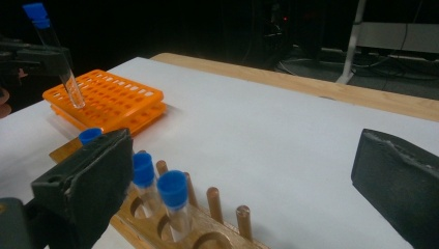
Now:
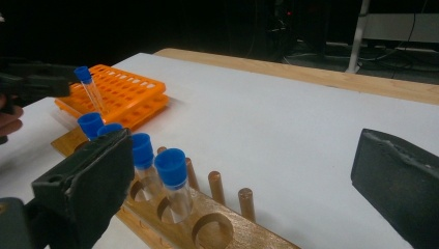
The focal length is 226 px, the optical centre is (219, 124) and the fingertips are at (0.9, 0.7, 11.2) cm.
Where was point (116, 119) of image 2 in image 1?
[114, 127]
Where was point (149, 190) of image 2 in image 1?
[149, 206]
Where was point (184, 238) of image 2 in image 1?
out of view
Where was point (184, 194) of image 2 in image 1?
[184, 212]
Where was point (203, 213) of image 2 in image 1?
[202, 232]
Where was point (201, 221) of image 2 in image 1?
[200, 240]
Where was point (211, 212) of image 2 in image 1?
[210, 231]
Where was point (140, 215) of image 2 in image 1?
[140, 232]
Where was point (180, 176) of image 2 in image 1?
[181, 198]
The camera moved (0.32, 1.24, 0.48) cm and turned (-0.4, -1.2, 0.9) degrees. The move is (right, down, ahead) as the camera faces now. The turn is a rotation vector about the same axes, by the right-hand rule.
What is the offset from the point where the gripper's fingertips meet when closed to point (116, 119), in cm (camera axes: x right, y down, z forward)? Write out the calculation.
Match in image 1: (114, 127)
Lens distortion: small
With the camera's turn undone = (114, 127) rotated by (0.4, 1.2, -0.9) degrees = (120, 127)
Disparity in y = 127 - 119 = 8 px, too small to triangulate
Depth by eye ≈ 32.6 cm
Right of the camera = (x - centre x) * depth / focal length = (116 - 219) * 32.6 / 226 = -14.9 cm
Down from the camera = (y - centre y) * depth / focal length = (119 - 124) * 32.6 / 226 = -0.7 cm
From the fingertips = (right, down, depth) - fingertips = (-14.9, -0.7, 32.6) - (0.9, 0.7, 11.2) = (-15.8, -1.4, 21.4) cm
Between the fingers? no
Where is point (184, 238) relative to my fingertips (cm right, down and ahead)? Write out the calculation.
Match in image 1: out of view, so can't triangulate
Depth by eye ≈ 12.5 cm
Right of the camera = (x - centre x) * depth / focal length = (184 - 219) * 12.5 / 226 = -1.9 cm
Down from the camera = (y - centre y) * depth / focal length = (238 - 124) * 12.5 / 226 = 6.3 cm
From the fingertips = (right, down, depth) - fingertips = (-1.9, 6.3, 12.5) - (0.9, 0.7, 11.2) = (-2.8, 5.6, 1.3) cm
Between the fingers? no
